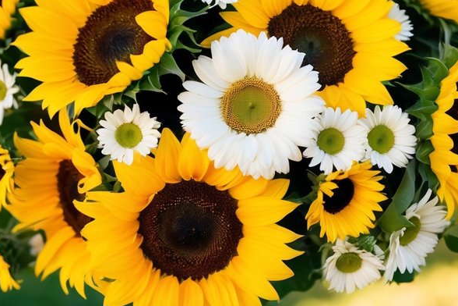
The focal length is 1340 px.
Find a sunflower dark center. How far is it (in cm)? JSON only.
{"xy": [190, 229], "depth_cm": 72.9}
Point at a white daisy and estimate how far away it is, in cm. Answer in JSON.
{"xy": [251, 104], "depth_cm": 70.5}
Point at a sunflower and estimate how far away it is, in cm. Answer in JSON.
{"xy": [189, 239], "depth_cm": 73.1}
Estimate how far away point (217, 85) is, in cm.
70.5
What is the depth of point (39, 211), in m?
0.759
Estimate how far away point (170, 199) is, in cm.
72.7
